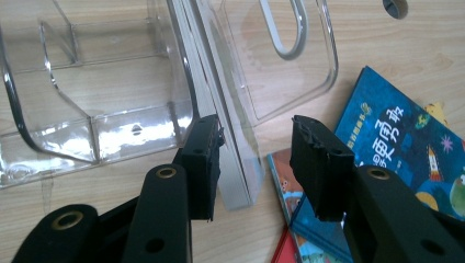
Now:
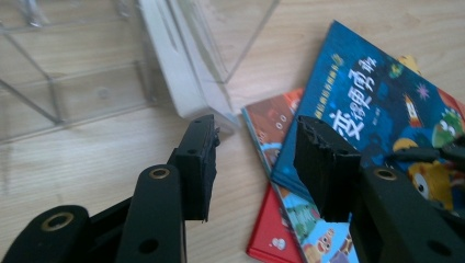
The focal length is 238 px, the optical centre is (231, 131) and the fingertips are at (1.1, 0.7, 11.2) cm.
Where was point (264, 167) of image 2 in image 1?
[283, 214]
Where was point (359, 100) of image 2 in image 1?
[382, 151]
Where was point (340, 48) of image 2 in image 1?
[369, 97]
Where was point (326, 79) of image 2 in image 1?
[352, 129]
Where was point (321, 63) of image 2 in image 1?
[350, 112]
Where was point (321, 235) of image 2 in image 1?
out of view
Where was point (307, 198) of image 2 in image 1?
[322, 248]
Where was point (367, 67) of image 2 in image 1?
[394, 117]
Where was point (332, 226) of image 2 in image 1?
out of view
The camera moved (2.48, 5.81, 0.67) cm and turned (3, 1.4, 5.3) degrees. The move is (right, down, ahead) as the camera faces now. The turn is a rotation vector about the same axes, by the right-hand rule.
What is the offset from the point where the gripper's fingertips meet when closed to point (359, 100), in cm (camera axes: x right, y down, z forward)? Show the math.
In image 1: (382, 151)
Lens distortion: small
Corrected for the turn = (382, 151) rotated by (-3, -1.4, -5.3) degrees = (376, 150)
Disparity in y = 150 - 100 = 50 px
Pixels from centre = 150 - 131 = 19 px
Depth = (focal length * move down - pixels from centre * move ahead) / disparity = (238 * 5.81 - 19 * 0.67) / 50 = (1382.78 - 12.73) / 50 = 1370.05 / 50 = 27.4 cm
Right of the camera = (x - centre x) * depth / focal length = (359 - 231) * 27.4 / 238 = 14.7 cm
Down from the camera = (y - centre y) * depth / focal length = (100 - 131) * 27.4 / 238 = -3.6 cm
From the fingertips = (right, down, depth) - fingertips = (14.7, -3.6, 27.4) - (1.1, 0.7, 11.2) = (13.6, -4.3, 16.2) cm
Would closing now pinch that exact spot? no
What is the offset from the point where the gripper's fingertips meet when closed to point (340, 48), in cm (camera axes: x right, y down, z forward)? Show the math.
In image 1: (369, 97)
Lens distortion: small
Corrected for the turn = (369, 97) rotated by (-3, -1.4, -5.3) degrees = (357, 98)
Disparity in y = 98 - 48 = 50 px
Pixels from centre = 98 - 131 = -33 px
Depth = (focal length * move down - pixels from centre * move ahead) / disparity = (238 * 5.81 - (-33) * 0.67) / 50 = (1382.78 - (-22.11)) / 50 = 1404.89 / 50 = 28.1 cm
Right of the camera = (x - centre x) * depth / focal length = (340 - 231) * 28.1 / 238 = 12.9 cm
Down from the camera = (y - centre y) * depth / focal length = (48 - 131) * 28.1 / 238 = -9.8 cm
From the fingertips = (right, down, depth) - fingertips = (12.9, -9.8, 28.1) - (1.1, 0.7, 11.2) = (11.8, -10.5, 16.9) cm
Would closing now pinch that exact spot? no
